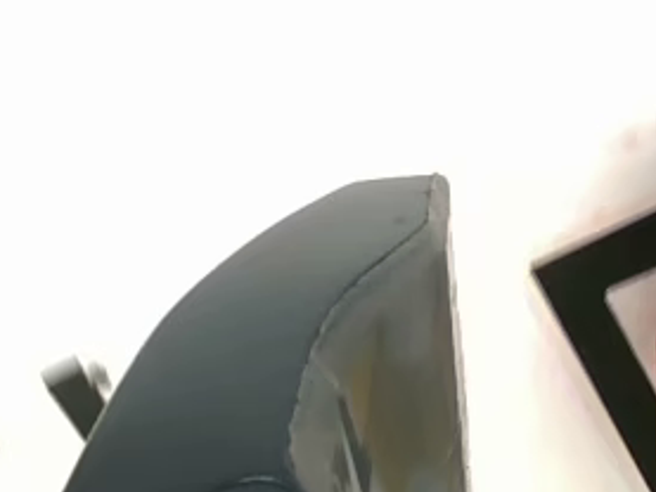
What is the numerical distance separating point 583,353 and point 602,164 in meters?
0.064

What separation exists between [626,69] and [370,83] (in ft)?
0.259

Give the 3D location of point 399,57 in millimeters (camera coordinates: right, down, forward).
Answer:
(22, -58, 288)

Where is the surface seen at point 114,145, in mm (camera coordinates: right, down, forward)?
(-72, -34, 330)

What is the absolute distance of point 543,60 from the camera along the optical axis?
10.77 inches

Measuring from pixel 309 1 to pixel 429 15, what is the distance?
39mm

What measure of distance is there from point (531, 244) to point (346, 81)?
0.078 metres

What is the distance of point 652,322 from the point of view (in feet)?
0.942

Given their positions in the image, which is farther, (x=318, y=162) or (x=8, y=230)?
(x=8, y=230)

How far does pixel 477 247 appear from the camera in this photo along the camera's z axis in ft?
0.980

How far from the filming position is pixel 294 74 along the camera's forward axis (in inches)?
11.83

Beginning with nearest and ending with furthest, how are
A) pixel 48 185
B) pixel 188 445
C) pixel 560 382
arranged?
1. pixel 188 445
2. pixel 560 382
3. pixel 48 185

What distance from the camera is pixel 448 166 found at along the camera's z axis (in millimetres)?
293

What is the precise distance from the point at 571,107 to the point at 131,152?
0.494ft

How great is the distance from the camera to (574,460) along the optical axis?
31.0cm

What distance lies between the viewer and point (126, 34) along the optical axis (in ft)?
1.035

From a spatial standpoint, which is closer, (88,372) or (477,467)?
(477,467)

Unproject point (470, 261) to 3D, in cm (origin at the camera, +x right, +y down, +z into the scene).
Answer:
(4.7, 0.5, 30.1)

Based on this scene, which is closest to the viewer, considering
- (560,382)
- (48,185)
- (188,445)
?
(188,445)

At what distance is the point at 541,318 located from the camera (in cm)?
29.9

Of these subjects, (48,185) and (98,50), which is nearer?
(98,50)

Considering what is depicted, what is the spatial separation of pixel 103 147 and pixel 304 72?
0.080 m

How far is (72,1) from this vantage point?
318 millimetres
